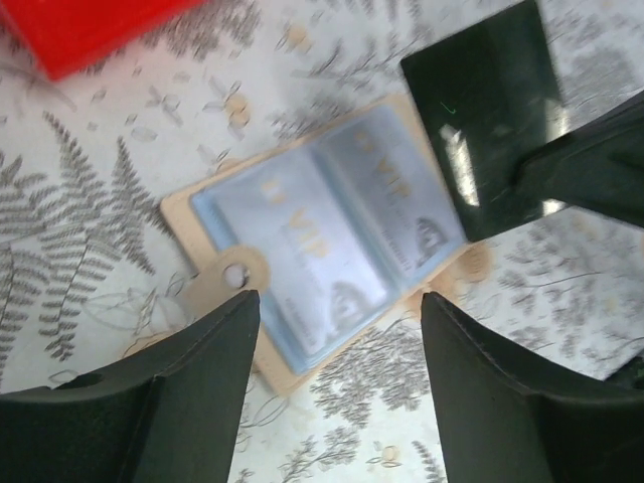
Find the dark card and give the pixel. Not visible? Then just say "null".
x=482, y=111
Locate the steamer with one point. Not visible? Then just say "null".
null
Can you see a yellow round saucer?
no
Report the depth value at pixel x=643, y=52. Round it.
Maybe 44 cm.
